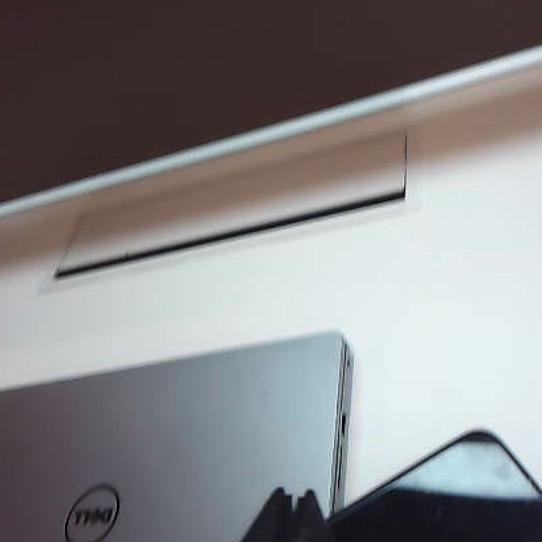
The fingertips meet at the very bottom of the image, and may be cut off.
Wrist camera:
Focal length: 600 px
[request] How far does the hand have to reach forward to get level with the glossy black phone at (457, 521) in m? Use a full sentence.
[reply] The approach-axis offset between the TCP and the glossy black phone at (457, 521) is 0.132 meters.
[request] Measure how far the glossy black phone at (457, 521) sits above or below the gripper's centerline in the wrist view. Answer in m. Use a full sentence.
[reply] The end-effector-frame vertical offset from the gripper line to the glossy black phone at (457, 521) comes out to 0.175 meters down.
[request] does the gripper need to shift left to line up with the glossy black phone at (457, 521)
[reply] no
